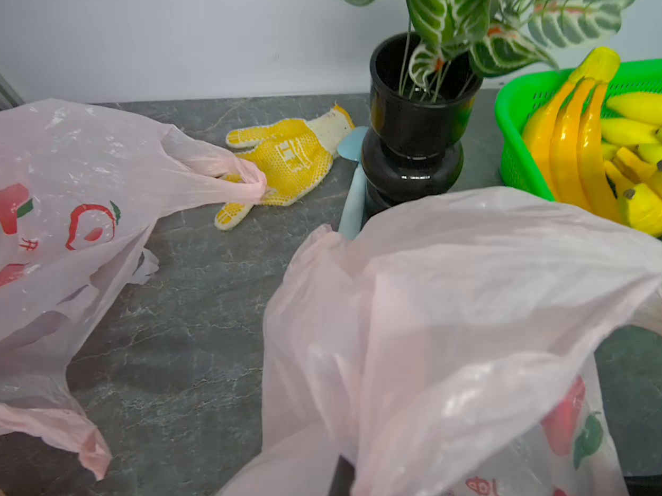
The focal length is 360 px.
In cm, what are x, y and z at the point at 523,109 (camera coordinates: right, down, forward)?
(23.7, -15.9, 41.7)

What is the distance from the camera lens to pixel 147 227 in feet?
1.354

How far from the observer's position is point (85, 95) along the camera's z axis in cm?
58.8

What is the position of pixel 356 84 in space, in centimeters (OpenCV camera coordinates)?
(4.4, -24.7, 57.3)

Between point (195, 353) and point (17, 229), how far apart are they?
234 millimetres

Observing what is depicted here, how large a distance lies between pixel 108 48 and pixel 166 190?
272mm

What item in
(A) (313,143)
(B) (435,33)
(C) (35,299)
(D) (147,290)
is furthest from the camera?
(A) (313,143)

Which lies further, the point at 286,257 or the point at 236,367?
the point at 286,257

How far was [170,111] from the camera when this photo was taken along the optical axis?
0.546m

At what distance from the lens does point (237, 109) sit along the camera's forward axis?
0.540 meters

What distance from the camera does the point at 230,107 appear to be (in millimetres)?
545

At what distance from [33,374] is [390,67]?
372mm

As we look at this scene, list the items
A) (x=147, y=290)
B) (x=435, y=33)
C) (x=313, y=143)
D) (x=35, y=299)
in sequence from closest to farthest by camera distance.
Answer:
(x=435, y=33) → (x=35, y=299) → (x=147, y=290) → (x=313, y=143)

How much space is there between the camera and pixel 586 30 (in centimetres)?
24.0

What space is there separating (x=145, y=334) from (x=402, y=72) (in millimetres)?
341

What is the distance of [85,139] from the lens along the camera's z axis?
1.375 ft

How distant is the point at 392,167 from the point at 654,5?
51.1cm

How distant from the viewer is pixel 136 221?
16.30 inches

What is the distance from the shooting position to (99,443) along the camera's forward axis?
228mm

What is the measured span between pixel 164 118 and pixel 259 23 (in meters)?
0.185

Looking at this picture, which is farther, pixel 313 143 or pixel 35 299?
pixel 313 143

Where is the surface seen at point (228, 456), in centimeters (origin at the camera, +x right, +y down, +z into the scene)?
(-8.6, 16.8, 31.6)

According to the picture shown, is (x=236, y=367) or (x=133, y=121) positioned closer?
(x=236, y=367)
